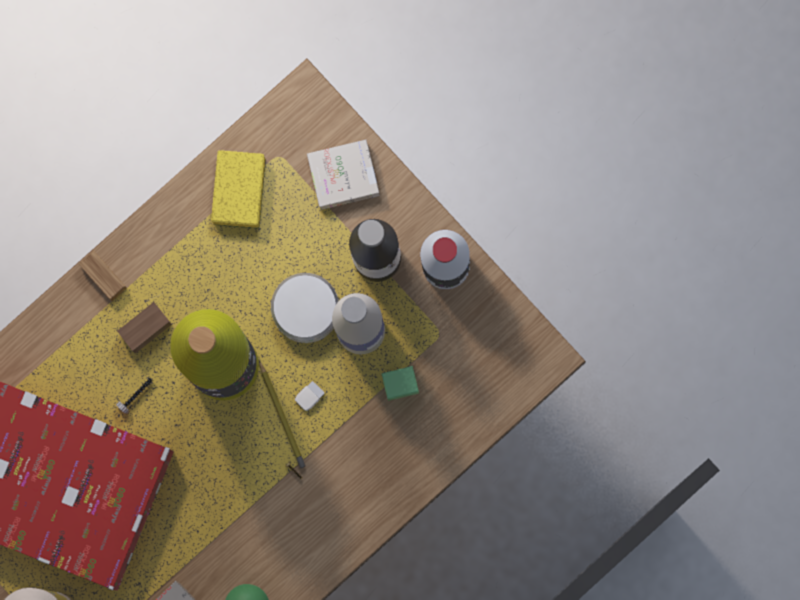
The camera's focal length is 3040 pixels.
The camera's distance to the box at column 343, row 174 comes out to 3.80 metres.
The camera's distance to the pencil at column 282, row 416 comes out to 3.79 metres.
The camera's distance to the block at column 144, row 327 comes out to 3.78 metres.
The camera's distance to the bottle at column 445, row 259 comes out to 3.66 metres.
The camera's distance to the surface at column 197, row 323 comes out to 3.54 metres.
